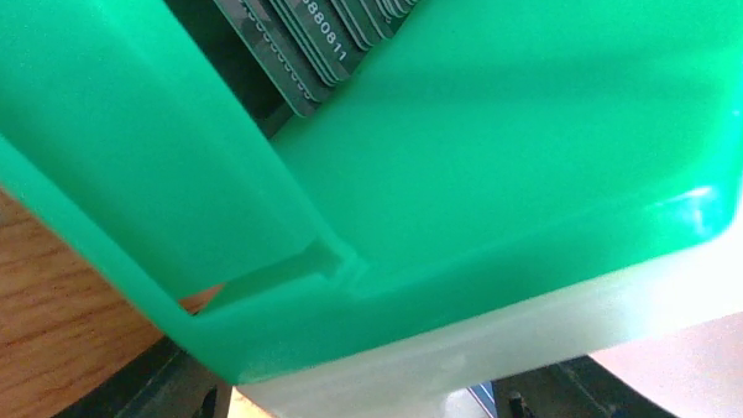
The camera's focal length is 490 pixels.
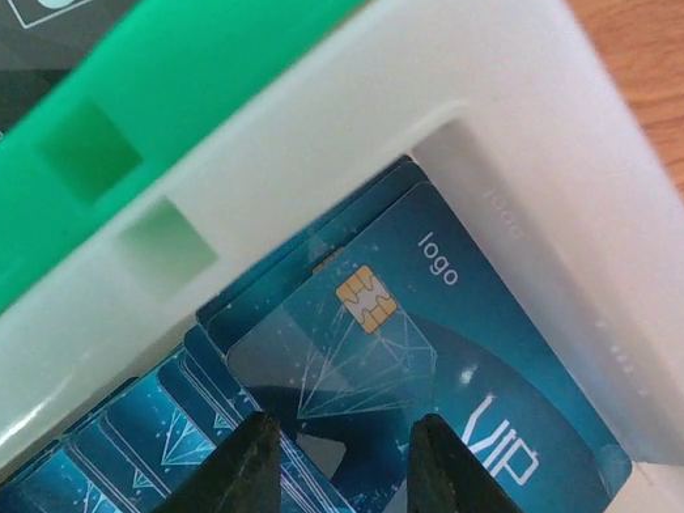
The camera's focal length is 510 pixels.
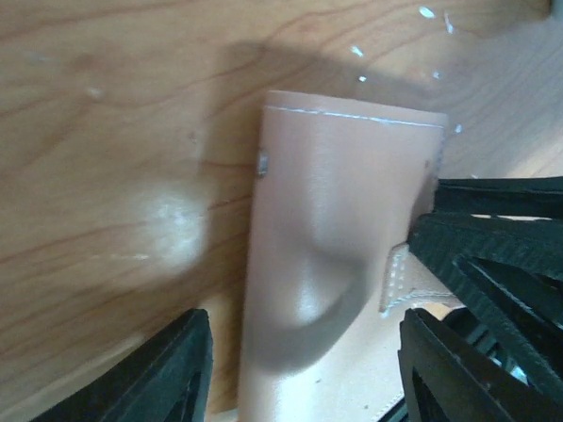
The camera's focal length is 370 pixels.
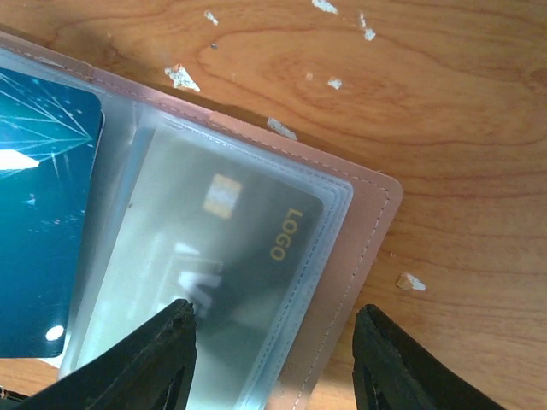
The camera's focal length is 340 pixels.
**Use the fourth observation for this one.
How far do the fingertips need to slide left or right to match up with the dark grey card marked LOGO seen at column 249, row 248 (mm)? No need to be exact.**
It's 9 mm left.

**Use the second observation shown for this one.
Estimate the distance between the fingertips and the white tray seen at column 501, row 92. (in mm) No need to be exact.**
The white tray seen at column 501, row 92 is 73 mm away.

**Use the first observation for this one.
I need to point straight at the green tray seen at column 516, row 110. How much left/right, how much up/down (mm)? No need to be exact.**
Move 20 mm right and 51 mm up to align with the green tray seen at column 516, row 110.

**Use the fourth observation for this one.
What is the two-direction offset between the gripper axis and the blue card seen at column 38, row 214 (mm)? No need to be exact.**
Move 67 mm left and 27 mm up.

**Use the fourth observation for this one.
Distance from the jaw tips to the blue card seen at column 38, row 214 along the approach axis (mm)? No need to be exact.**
The blue card seen at column 38, row 214 is 10 mm ahead.

